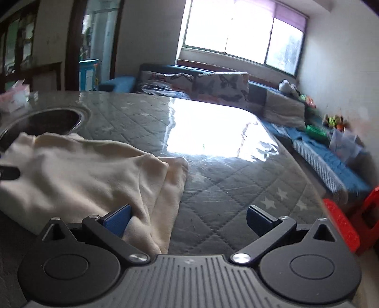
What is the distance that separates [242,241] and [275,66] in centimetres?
315.2

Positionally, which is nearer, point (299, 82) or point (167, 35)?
point (167, 35)

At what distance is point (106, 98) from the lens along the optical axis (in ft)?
1.603

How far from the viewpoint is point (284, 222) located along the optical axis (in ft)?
0.280

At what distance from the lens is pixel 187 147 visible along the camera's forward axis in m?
0.297

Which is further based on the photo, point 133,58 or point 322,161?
point 133,58

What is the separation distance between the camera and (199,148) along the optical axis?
304mm

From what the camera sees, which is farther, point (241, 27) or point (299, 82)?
point (299, 82)

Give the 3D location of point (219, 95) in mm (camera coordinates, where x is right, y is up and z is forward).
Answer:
(326, 758, 1807)

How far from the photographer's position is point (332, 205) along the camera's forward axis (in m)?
0.538

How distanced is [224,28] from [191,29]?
1.685ft

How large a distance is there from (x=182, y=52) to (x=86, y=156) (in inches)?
104.61

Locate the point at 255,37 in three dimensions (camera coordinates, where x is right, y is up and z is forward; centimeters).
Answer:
(105.6, 205.1, 214.3)

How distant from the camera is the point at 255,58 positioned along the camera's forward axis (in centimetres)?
234.7

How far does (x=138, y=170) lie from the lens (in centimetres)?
18.8

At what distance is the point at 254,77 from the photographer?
2.239 metres

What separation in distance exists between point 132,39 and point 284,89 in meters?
2.020
